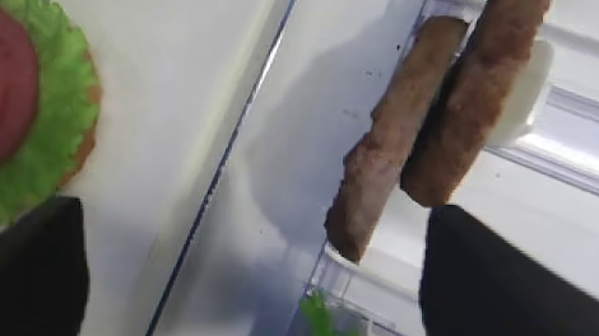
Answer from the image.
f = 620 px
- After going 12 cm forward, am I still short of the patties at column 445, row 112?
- nope
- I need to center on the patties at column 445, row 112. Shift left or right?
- right
